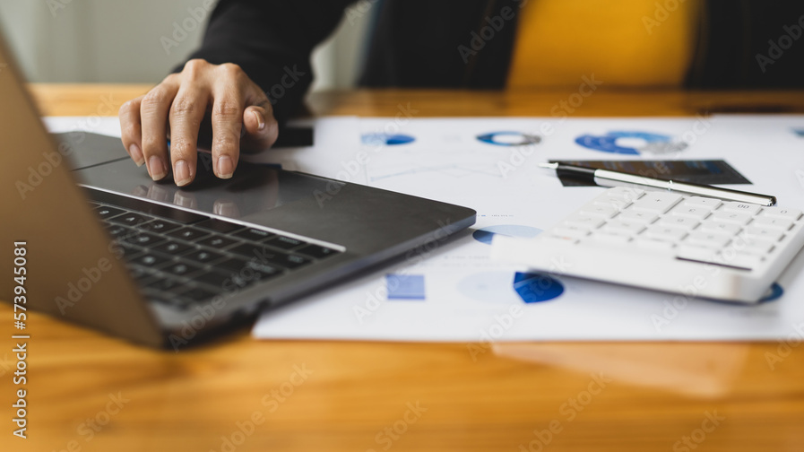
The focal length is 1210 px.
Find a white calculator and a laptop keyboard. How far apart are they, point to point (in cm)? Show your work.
White calculator: at (667, 244), depth ≈ 61.4 cm
Laptop keyboard: at (203, 255), depth ≈ 60.9 cm
Offset across the image ≈ 23.4 cm
Depth offset = 61.4 - 60.9 = 0.5 cm
Total distance = √(offset across the image² + depth offset²) = √(23.4² + 0.5²) = 23.4 cm
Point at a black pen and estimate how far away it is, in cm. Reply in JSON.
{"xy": [661, 185], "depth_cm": 76.5}
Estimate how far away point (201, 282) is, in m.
0.577
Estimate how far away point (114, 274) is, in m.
0.531
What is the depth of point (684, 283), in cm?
59.1
